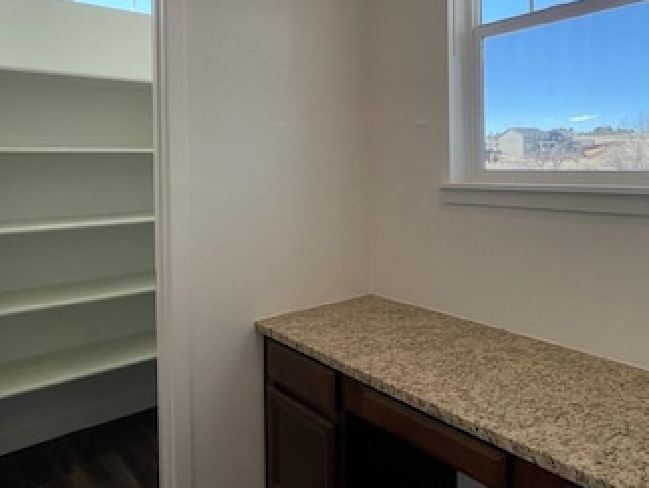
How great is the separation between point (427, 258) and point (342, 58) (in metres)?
0.93

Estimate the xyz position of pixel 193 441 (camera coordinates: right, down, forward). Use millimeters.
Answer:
(-436, 660, 2038)

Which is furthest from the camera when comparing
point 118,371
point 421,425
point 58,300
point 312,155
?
point 118,371

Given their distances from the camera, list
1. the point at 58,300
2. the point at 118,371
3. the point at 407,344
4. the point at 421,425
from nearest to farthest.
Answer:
1. the point at 421,425
2. the point at 407,344
3. the point at 58,300
4. the point at 118,371

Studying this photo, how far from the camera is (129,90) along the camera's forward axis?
2993 mm

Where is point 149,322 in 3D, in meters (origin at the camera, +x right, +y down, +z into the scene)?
(-0.95, 0.40, 3.21)

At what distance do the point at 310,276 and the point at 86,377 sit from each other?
4.74ft

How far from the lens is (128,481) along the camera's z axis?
2.63 meters

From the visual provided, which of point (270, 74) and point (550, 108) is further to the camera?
point (270, 74)

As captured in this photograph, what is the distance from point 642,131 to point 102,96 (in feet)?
8.66

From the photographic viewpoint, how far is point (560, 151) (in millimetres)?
1679

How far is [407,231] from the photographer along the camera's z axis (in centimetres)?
220

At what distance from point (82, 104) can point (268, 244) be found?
1509 mm

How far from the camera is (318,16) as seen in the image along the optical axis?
6.92 ft

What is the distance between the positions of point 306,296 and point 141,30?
5.84 feet

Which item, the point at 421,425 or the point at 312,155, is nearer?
the point at 421,425

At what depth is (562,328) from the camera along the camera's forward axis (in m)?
1.69

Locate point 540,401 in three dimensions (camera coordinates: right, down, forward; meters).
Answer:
(0.55, 0.39, 1.36)

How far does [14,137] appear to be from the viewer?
8.98 ft

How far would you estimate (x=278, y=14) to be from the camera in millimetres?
2000

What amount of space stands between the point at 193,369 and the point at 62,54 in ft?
5.82

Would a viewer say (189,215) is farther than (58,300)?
No

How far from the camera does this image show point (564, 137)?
1.66 m
